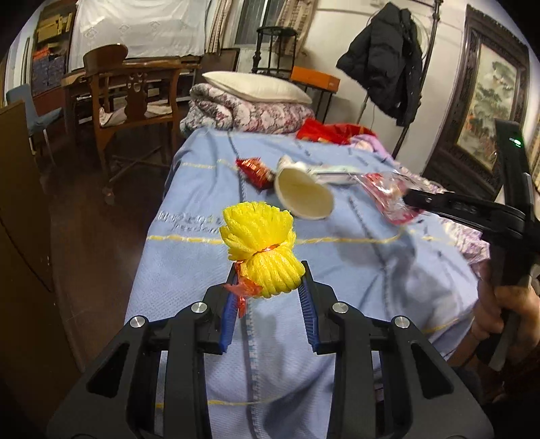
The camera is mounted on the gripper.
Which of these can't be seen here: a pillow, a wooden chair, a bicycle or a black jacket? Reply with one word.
Bicycle
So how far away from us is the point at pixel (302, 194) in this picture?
0.241 m
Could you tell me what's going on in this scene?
A gripper with black fingers is holding a crumpled yellow item with a red end above a bed with a blue cover. A few more items lie on the bed, and a hand on the right holds another black gripper near a shiny red and clear item. Behind them are a wooden chair, a white pillow and a black jacket hanging up.
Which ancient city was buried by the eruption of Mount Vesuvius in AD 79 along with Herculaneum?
Pompeii was buried by that eruption along with Herculaneum.
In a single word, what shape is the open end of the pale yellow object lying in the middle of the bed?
Round
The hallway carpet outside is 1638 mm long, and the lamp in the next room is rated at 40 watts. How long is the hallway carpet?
The hallway carpet is 1638 mm long.
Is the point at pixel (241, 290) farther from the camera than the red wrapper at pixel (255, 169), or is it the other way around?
the red wrapper
